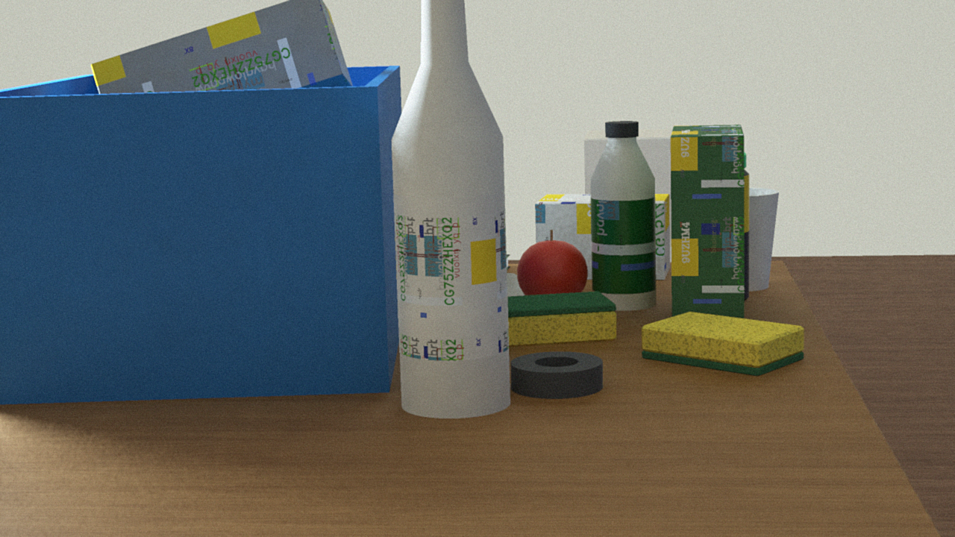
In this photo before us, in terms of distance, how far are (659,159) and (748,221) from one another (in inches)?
96.91

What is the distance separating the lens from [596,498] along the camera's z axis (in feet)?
2.80

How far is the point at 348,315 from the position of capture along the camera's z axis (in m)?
1.09

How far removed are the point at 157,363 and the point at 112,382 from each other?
0.04 meters

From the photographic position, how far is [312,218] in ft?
3.54

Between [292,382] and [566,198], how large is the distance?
21.20 inches

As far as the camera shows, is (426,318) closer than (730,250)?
Yes

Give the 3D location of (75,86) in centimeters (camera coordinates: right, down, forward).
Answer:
(-36.4, -16.4, 137.8)

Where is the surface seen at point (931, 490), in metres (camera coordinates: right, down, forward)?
(0.903, 0.441, 3.029)

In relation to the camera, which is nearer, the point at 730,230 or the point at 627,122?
the point at 730,230

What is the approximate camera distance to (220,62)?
4.181 feet

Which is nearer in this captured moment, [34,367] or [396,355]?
[34,367]

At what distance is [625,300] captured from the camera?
137.1 cm

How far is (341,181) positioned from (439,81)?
116 mm

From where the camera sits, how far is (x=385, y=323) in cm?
109.2

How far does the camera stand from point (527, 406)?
105.3 cm

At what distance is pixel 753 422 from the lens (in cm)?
99.7
